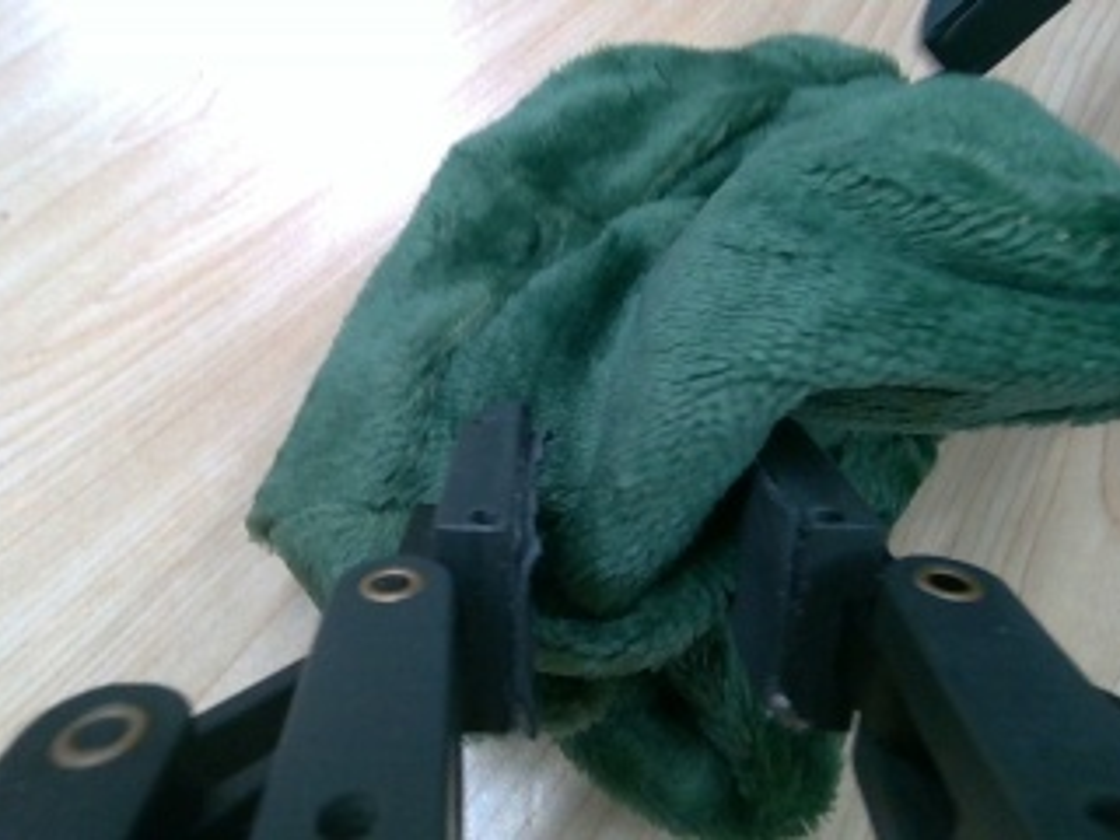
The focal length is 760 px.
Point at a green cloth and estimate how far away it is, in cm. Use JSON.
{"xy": [757, 236], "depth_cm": 8.6}
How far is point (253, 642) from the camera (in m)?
0.156
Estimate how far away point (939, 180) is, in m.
0.080
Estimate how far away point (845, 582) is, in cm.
7.5
